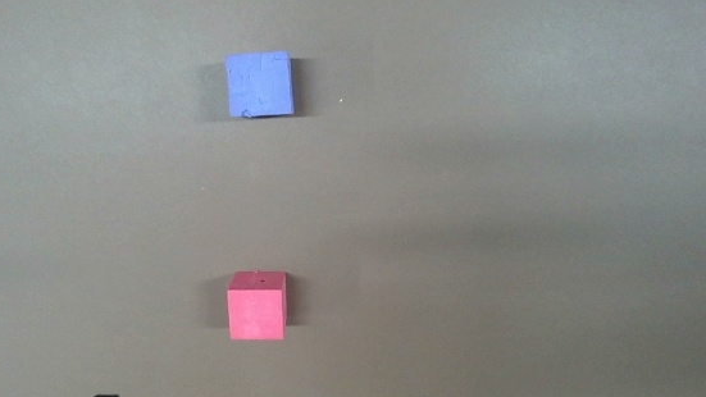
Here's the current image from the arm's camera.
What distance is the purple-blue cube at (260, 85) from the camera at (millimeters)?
483mm
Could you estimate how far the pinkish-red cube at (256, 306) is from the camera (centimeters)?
54.4cm
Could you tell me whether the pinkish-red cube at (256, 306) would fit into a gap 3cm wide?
no
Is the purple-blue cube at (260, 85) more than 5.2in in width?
no
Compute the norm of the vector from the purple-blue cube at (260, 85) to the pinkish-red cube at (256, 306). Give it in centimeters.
23.2cm
